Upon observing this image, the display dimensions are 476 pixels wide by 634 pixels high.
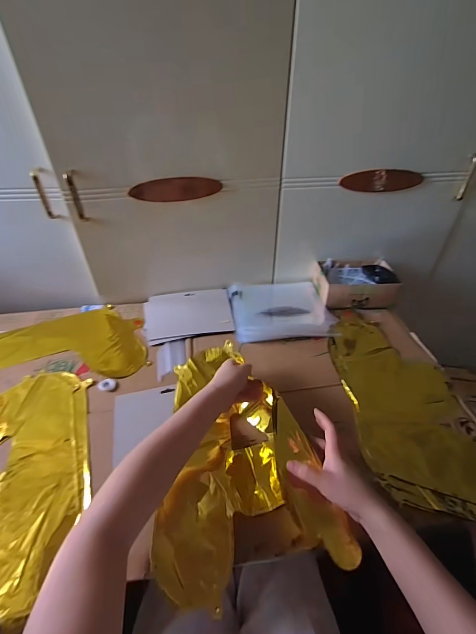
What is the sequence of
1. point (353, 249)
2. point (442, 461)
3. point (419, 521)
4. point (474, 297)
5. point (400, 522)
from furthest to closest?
point (474, 297)
point (353, 249)
point (442, 461)
point (419, 521)
point (400, 522)

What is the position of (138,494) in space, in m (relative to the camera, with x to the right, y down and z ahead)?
(-0.106, 0.190, 0.341)

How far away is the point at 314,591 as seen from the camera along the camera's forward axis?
1.718 ft

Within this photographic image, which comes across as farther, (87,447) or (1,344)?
(1,344)

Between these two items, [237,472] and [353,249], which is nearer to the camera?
[237,472]

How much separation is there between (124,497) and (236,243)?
2.054 ft

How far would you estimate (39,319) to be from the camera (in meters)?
0.818

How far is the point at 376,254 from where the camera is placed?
0.924 metres

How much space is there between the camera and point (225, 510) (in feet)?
1.453

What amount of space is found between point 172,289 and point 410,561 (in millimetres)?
721

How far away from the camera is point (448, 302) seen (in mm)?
1387

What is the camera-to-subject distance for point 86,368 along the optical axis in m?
0.675

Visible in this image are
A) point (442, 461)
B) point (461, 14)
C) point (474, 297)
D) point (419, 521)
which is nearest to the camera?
point (419, 521)

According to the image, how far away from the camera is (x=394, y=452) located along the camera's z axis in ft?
1.753

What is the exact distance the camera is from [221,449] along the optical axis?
50.8cm

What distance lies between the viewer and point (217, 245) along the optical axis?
81.8 centimetres

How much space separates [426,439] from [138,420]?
50.7 centimetres

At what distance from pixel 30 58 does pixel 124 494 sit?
0.661 meters

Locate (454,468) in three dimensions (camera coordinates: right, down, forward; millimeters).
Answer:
(349, 245, 514)

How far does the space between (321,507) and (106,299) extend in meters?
0.674

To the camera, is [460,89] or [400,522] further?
[460,89]

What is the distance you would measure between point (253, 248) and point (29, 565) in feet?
2.356

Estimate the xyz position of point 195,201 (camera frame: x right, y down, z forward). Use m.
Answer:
(-0.099, -0.269, 0.743)
